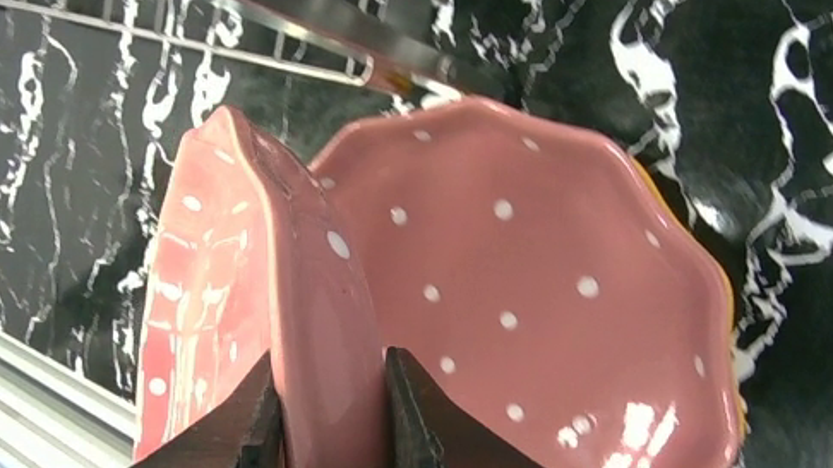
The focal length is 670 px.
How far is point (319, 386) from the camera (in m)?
0.114
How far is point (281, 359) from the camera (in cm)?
11.4
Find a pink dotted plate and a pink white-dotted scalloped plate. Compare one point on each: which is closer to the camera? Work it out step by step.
Pink dotted plate: pixel (283, 268), depth ≈ 12.2 cm
Pink white-dotted scalloped plate: pixel (532, 268), depth ≈ 24.5 cm
Depths: 12.2 < 24.5
Closer: pink dotted plate
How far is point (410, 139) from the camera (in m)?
0.257
